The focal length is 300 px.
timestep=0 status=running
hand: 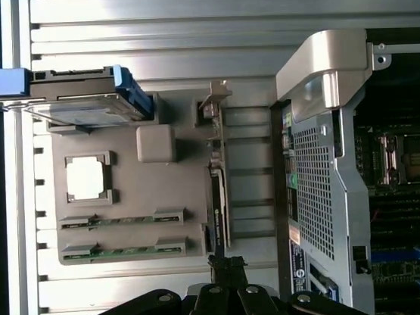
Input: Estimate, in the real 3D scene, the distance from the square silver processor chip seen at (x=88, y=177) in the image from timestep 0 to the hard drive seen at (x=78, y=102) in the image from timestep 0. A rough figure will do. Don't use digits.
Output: Fourteen centimetres
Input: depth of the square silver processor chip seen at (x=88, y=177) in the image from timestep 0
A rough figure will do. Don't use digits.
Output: Thirty-five centimetres
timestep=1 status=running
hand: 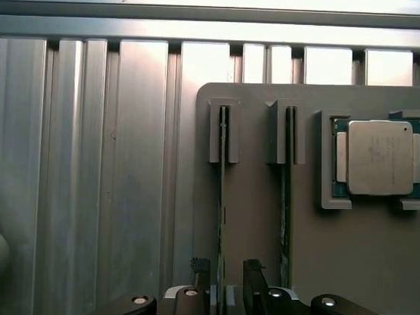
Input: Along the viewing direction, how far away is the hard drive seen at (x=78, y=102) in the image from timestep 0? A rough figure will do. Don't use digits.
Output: Twenty-four centimetres
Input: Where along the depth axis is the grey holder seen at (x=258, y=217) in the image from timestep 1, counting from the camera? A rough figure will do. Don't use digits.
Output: Eighteen centimetres
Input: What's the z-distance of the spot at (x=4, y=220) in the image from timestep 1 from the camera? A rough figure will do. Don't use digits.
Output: Nineteen centimetres
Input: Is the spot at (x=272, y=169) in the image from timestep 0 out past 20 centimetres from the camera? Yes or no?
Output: Yes
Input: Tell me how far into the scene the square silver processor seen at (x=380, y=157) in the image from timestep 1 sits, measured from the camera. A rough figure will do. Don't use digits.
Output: Seventeen centimetres
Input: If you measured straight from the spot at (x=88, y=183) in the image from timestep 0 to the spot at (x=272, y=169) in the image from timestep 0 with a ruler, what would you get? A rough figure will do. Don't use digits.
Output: Twenty-three centimetres
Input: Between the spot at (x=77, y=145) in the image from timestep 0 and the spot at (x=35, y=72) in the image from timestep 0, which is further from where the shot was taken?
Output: The spot at (x=77, y=145) in the image from timestep 0
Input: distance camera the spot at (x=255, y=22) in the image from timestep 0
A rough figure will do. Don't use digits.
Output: Thirty-nine centimetres
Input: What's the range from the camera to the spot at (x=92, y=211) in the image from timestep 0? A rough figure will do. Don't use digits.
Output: Thirty-seven centimetres
